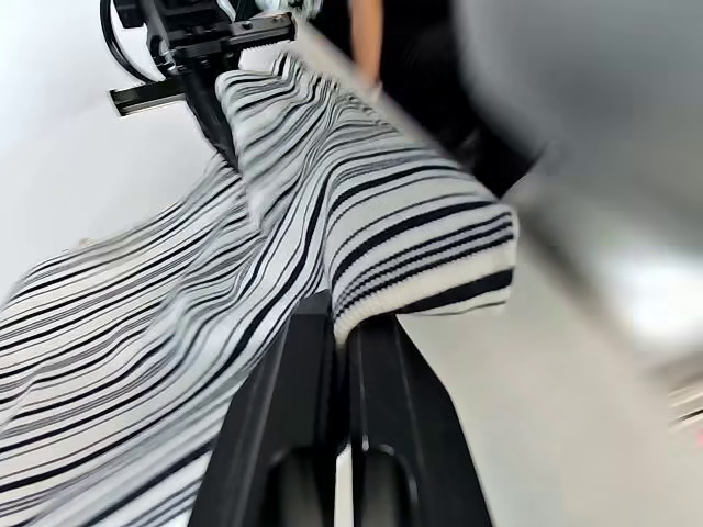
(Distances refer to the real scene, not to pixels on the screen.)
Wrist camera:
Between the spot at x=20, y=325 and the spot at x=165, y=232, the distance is 11.0 cm.
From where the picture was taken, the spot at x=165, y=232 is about 24.3 cm away.
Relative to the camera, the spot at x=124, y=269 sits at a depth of 23.3 cm.
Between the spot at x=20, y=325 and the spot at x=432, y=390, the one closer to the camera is the spot at x=432, y=390.
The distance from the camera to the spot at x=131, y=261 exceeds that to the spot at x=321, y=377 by 17.5 cm.
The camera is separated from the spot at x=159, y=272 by 22.6 cm.
